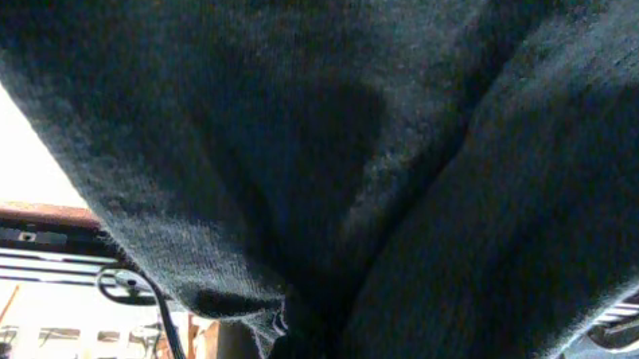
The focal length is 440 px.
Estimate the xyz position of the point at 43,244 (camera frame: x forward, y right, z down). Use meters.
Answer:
(0.253, -0.164, 0.038)

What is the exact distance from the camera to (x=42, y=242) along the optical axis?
25.3cm

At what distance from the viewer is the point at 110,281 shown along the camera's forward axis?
0.927 feet

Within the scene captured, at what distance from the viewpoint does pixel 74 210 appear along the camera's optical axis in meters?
0.25

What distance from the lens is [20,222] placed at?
0.827 ft

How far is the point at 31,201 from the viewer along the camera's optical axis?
0.24 meters

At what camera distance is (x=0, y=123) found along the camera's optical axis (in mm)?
185

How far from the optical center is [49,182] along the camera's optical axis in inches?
8.73

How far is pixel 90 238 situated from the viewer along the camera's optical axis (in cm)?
26.3

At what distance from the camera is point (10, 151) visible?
201mm
